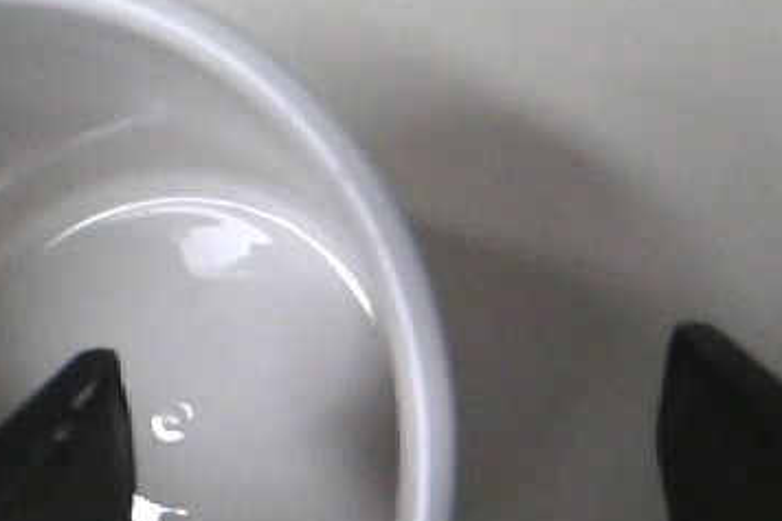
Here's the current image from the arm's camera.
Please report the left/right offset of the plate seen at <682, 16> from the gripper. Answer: Should be 4.8 cm right.
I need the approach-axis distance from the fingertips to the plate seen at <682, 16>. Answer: Approx. 8.0 cm.
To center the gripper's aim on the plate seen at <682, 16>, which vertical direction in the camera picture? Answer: It's up.
